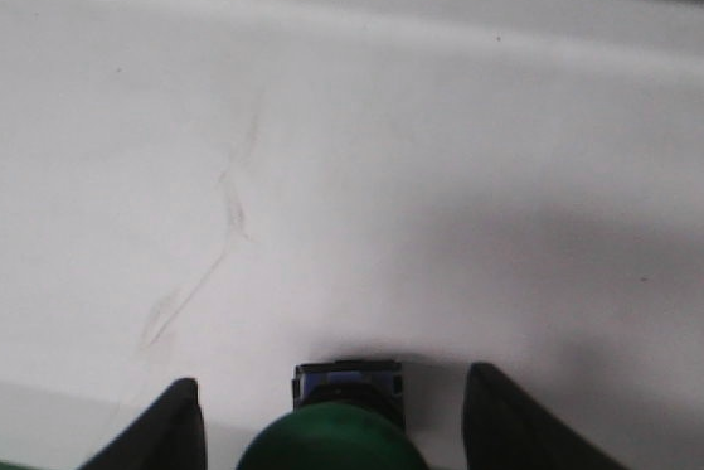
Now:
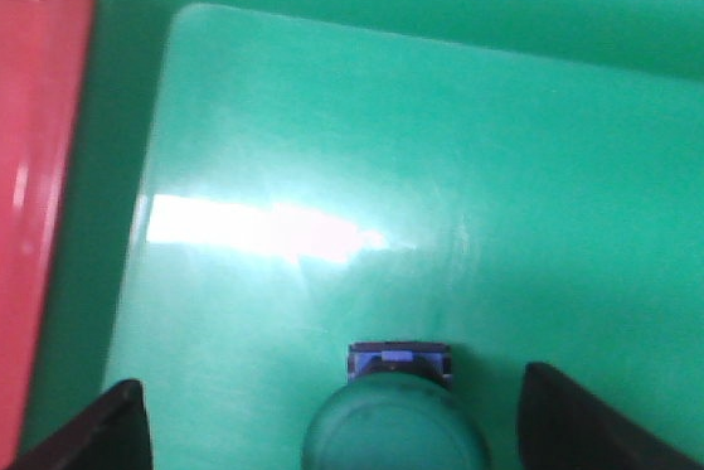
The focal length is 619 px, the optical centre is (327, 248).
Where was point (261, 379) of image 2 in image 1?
out of view
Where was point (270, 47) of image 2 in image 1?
out of view
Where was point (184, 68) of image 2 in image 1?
out of view
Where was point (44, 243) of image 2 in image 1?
out of view
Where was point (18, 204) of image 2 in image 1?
out of view
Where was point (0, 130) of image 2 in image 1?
out of view
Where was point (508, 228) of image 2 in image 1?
out of view
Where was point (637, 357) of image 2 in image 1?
out of view
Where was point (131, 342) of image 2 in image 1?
out of view
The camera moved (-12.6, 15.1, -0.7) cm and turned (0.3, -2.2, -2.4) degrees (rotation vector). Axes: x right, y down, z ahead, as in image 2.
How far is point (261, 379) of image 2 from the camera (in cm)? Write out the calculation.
Same point in image 1: out of view, so can't triangulate
Depth by eye ≈ 20.4 cm
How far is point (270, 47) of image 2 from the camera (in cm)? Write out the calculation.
Same point in image 1: out of view, so can't triangulate
Depth by eye ≈ 21.0 cm
